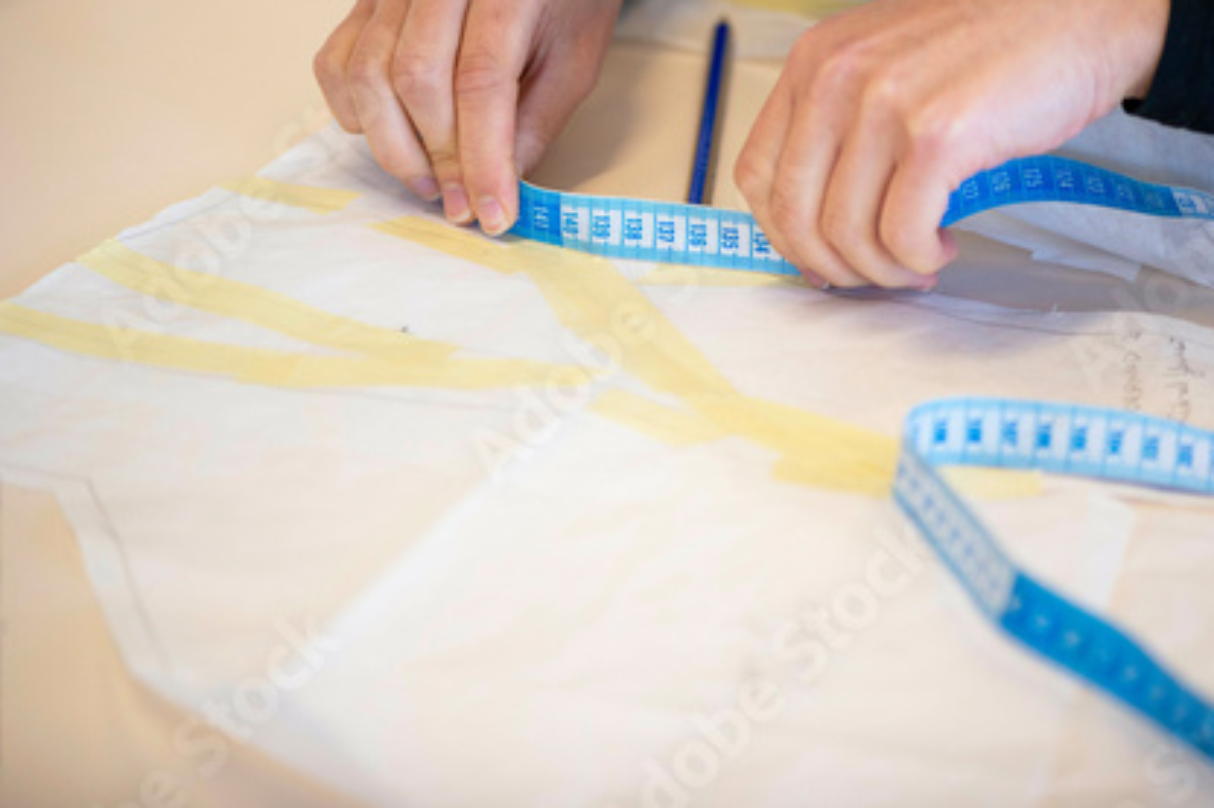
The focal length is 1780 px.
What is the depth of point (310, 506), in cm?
46.4
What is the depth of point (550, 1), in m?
0.588
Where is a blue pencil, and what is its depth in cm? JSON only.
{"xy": [707, 115], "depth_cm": 61.5}
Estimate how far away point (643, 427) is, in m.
0.485
